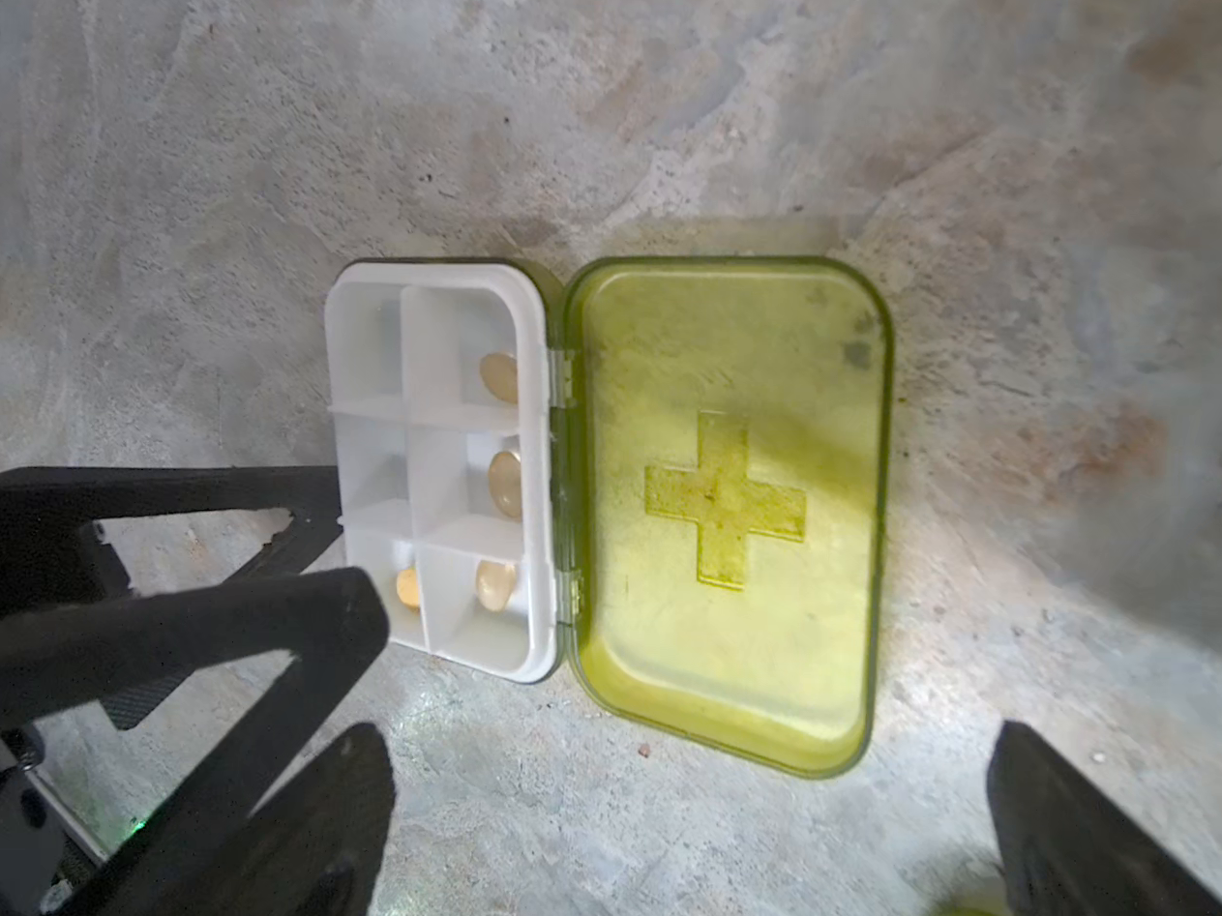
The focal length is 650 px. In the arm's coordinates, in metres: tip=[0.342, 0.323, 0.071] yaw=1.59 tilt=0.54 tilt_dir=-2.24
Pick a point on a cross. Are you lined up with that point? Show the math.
Cross: at (709, 496)
Where the gripper would land: (785, 595)
Error right in the picture: about -0.018 m
Error up in the picture: about 0.019 m
Picture right, in the arm's axes = (cos(yaw), sin(yaw)) = (cos(1.59), sin(1.59)) = (-0.019, 1.000)
Picture up, in the arm's axes = (-sin(yaw), cos(yaw)) = (-1.000, -0.019)
Move = error right * picture right + error up * picture up = -0.018 * (-0.019, 1.000) + 0.019 * (-1.000, -0.019) = (-0.019, -0.018) m
Target = tip + move = (0.342, 0.323) + (-0.019, -0.018) = (0.323, 0.305) m
Length of the move = sqrt((-0.019)^2 + (-0.018)^2) = 0.026 m
Lined up (within 0.02 m)? 0.026 >= 0.02, so no
